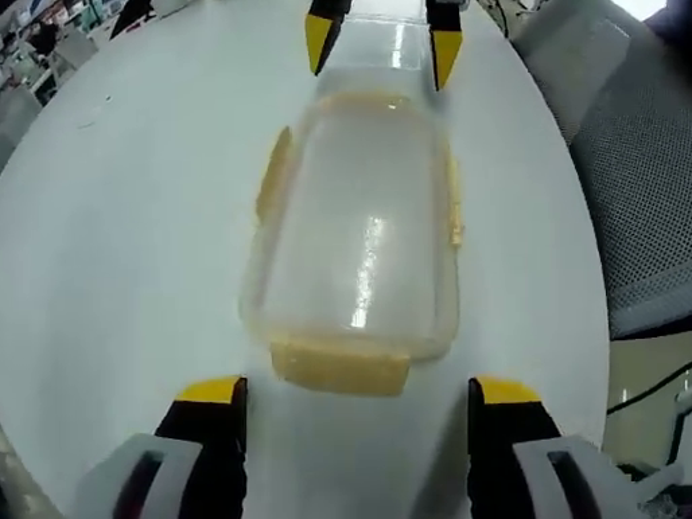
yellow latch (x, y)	[341, 366]
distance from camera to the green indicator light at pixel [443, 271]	Not found
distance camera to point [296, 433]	12.0cm
